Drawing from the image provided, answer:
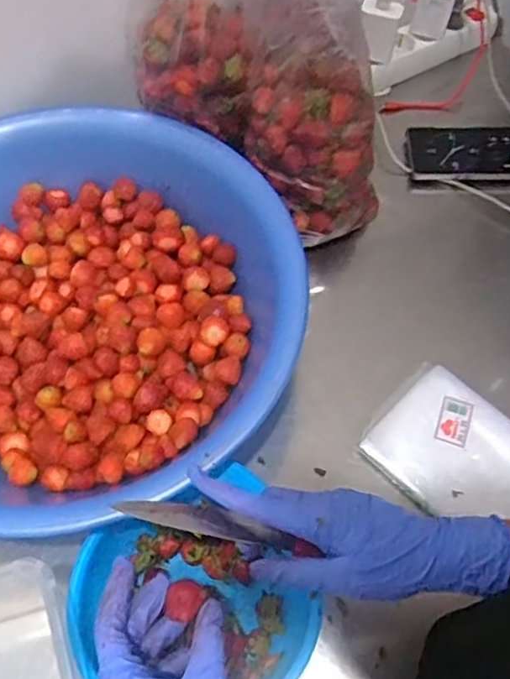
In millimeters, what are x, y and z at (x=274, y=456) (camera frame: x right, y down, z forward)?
(18, 110, 604)

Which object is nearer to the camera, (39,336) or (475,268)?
(39,336)

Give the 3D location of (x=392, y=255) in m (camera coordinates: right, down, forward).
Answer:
(0.160, -0.096, 0.743)

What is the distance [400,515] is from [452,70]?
2.171ft

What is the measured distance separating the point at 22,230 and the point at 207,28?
262 mm

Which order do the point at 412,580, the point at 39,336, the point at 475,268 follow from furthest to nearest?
the point at 475,268, the point at 39,336, the point at 412,580

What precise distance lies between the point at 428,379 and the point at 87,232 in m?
0.370

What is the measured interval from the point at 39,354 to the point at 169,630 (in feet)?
1.040

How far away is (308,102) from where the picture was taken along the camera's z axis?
604 mm

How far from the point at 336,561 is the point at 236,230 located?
36.4 centimetres

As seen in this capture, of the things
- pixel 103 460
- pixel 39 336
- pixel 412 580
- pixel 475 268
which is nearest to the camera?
pixel 412 580

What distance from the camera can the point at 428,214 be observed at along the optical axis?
755 millimetres

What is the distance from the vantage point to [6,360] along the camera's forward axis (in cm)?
62.0

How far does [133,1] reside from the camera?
0.623 m

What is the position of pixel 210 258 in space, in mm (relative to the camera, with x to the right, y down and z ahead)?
(-45, -81, 659)

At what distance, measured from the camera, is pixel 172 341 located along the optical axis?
0.601 metres

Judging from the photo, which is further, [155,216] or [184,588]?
[155,216]

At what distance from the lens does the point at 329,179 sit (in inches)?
25.01

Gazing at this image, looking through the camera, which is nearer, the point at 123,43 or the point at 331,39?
the point at 331,39

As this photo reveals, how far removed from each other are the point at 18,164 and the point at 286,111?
0.275 meters

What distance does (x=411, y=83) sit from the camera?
0.838 metres

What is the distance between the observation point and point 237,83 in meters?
0.603

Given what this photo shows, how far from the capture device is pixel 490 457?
59.1 cm
